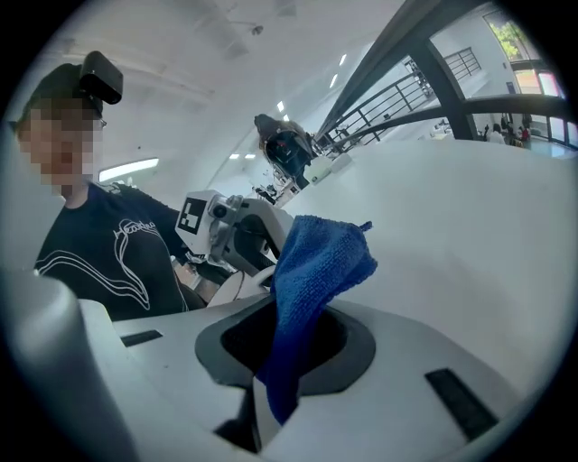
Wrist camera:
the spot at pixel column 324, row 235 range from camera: 9.1 centimeters
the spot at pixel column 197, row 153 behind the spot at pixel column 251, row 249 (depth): 270.4 centimeters
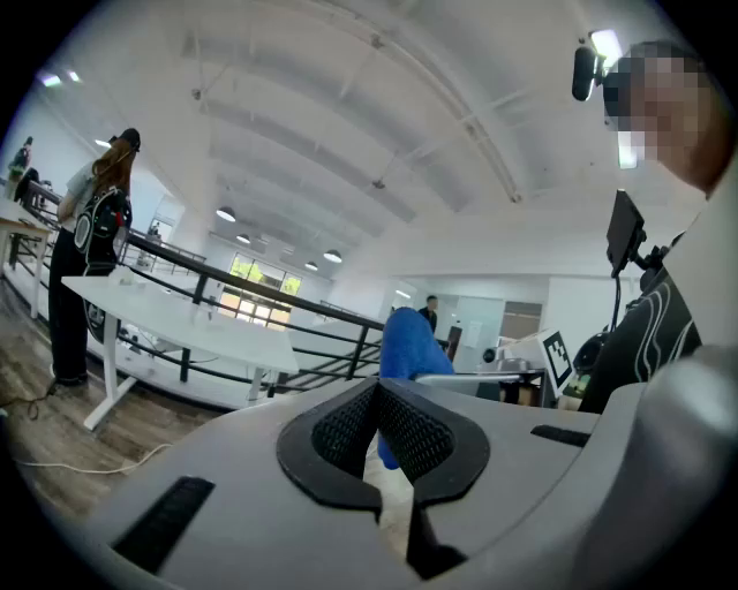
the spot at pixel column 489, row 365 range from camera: 18.0 centimeters
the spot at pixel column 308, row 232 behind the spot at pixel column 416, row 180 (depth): 232.3 centimeters
